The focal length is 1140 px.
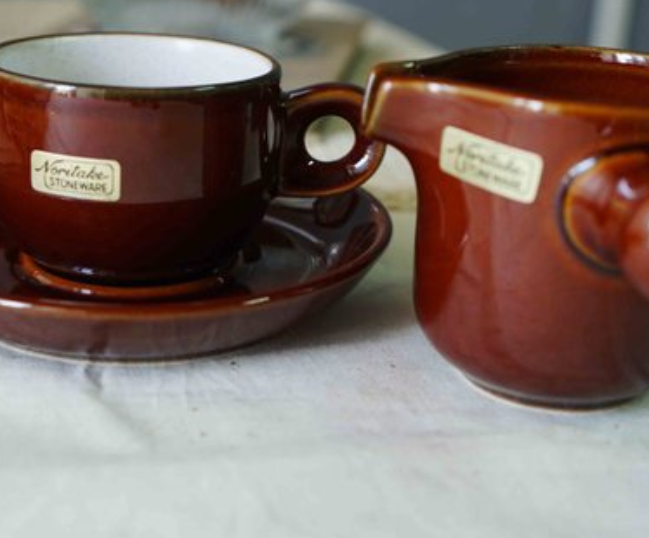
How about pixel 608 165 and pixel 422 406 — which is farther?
pixel 422 406

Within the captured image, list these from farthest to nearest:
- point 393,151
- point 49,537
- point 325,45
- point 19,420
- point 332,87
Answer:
point 325,45 > point 393,151 > point 332,87 > point 19,420 > point 49,537

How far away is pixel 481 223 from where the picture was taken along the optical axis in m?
0.35

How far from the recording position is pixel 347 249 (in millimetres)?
446

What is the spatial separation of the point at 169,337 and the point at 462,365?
3.7 inches

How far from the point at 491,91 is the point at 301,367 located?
12cm

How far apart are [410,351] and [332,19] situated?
1.88ft

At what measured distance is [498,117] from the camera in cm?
33

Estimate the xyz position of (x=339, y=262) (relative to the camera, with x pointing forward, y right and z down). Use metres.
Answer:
(0.44, 0.01, 0.00)

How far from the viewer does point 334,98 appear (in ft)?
1.36

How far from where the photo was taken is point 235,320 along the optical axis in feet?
1.20

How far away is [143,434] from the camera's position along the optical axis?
1.13 ft

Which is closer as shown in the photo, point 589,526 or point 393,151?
point 589,526

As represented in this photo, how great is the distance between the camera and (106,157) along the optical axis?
1.20 feet

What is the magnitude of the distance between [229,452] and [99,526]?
5cm

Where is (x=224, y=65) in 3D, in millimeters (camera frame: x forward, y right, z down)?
(440, -39, -79)

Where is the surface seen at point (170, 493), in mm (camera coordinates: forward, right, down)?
(317, -43, 63)

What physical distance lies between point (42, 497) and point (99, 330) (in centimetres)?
6

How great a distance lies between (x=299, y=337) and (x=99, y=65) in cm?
14

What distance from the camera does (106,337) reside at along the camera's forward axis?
0.36 metres

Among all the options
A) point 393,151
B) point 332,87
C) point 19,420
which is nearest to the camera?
point 19,420

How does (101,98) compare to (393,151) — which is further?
(393,151)

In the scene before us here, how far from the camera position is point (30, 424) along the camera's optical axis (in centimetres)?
35
